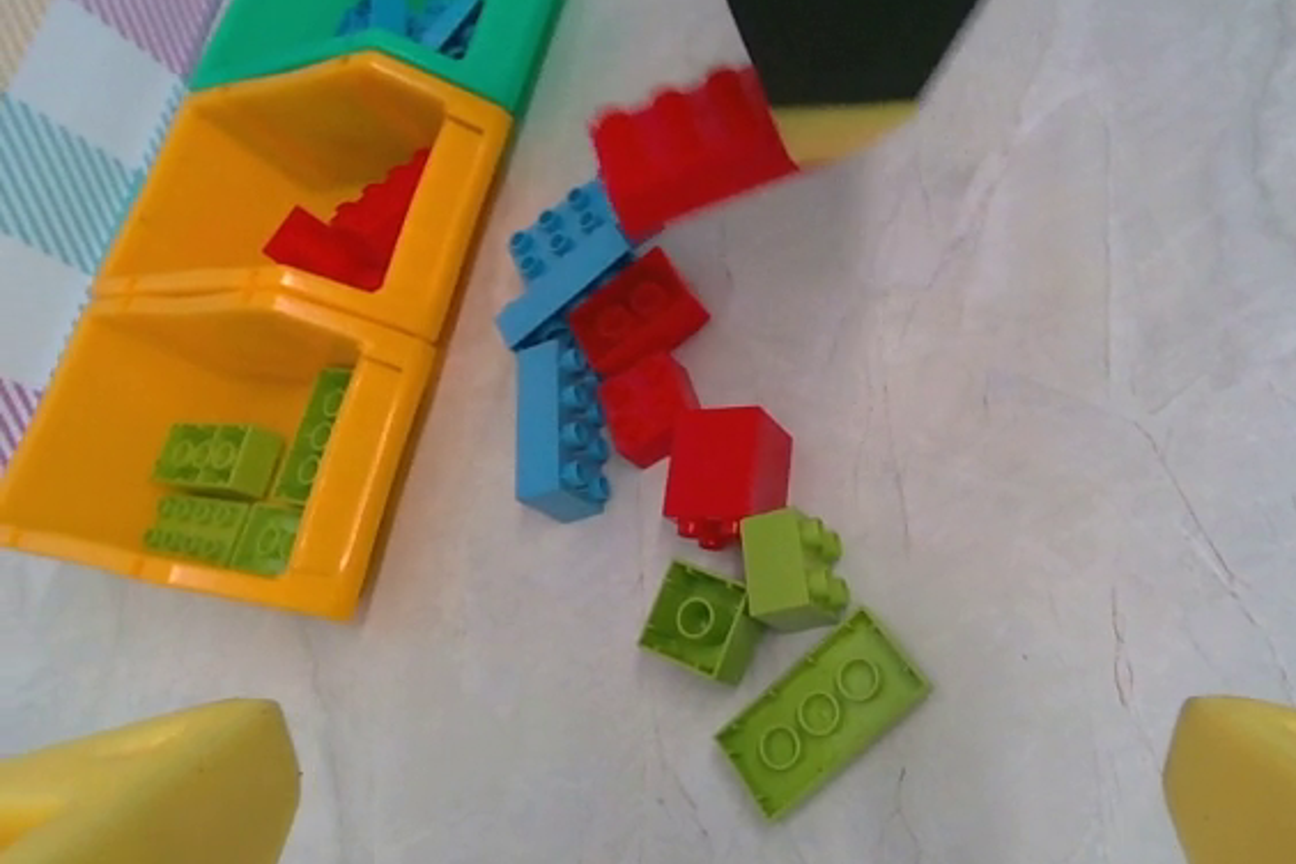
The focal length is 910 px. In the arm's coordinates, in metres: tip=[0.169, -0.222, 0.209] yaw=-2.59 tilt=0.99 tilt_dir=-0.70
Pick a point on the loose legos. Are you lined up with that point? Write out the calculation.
Loose legos: at (731, 469)
Going straight down, the gripper lands at: (1026, 813)
Offset right in the image ~ -0.073 m
Offset up in the image ~ 0.104 m
Image right, in the arm's axes = (cos(yaw), sin(yaw)) = (cos(-2.59), sin(-2.59)) = (-0.852, -0.524)
Image up, in the arm's axes = (-sin(yaw), cos(yaw)) = (0.524, -0.852)
Move = offset right * image right + offset up * image up = -0.073 * (-0.852, -0.524) + 0.104 * (0.524, -0.852) = (0.117, -0.050) m
New position = tip + move = (0.169, -0.222) + (0.117, -0.050) = (0.286, -0.272) m
Length of the move = sqrt(0.117**2 + (-0.050)**2) = 0.127 m
Lined up (within 0.02 m)? 0.127 >= 0.02, so no
